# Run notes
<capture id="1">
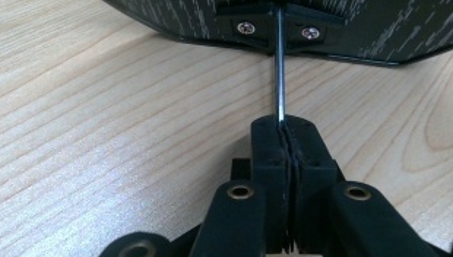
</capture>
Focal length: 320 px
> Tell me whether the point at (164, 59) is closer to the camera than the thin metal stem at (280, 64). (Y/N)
N
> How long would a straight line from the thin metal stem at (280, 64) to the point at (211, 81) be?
They're about 3.9 centimetres apart.
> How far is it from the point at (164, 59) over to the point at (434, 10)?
approx 10.3 centimetres
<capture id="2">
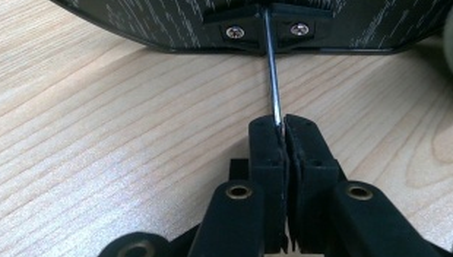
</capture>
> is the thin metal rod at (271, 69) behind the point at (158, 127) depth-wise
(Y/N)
N
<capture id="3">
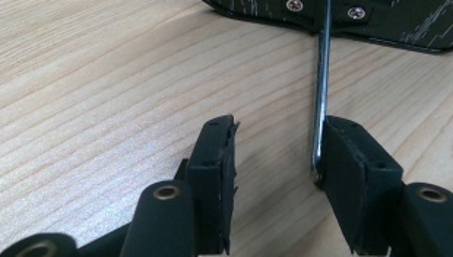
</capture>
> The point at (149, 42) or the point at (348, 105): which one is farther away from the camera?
The farther one is the point at (149, 42).
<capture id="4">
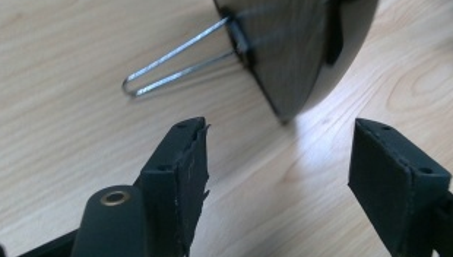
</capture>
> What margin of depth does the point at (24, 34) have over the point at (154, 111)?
by 5.0 centimetres
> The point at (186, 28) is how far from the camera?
It's 22.6 centimetres away.
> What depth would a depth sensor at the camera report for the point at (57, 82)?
I'd say 20.0 centimetres.
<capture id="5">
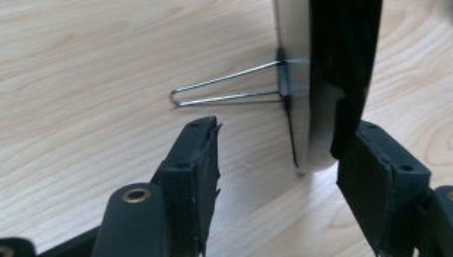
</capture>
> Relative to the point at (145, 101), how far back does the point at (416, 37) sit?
It's 5.1 centimetres farther away.
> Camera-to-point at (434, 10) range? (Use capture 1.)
The point at (434, 10) sits about 9.6 centimetres away.
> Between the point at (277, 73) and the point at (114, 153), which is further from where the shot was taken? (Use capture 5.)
The point at (277, 73), it's more distant.
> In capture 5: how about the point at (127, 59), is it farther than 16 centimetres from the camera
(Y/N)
Y
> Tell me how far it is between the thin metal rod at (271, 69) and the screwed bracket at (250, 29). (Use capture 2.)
Around 1.4 centimetres, point to point.
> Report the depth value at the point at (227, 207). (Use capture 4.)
It's about 14.5 centimetres away.
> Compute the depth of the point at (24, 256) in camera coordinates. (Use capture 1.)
10.0 centimetres.
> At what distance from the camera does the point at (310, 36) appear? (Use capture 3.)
14.4 centimetres or so.
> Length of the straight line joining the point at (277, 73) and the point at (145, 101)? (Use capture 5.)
About 9.3 centimetres.
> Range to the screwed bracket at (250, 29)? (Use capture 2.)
Around 9.8 centimetres.
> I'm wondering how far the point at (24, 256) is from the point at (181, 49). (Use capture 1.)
It's about 9.5 centimetres.
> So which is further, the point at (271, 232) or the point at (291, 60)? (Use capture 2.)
I'd go with the point at (291, 60).
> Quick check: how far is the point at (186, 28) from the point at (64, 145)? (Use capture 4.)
Best guess: 11.1 centimetres.
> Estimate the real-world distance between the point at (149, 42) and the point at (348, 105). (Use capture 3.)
Roughly 9.1 centimetres in a straight line.
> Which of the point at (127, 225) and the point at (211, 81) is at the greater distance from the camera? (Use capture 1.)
I think the point at (211, 81).
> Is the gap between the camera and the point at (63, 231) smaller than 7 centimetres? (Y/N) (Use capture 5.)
N
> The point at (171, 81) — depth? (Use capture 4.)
Somewhere near 19.5 centimetres.
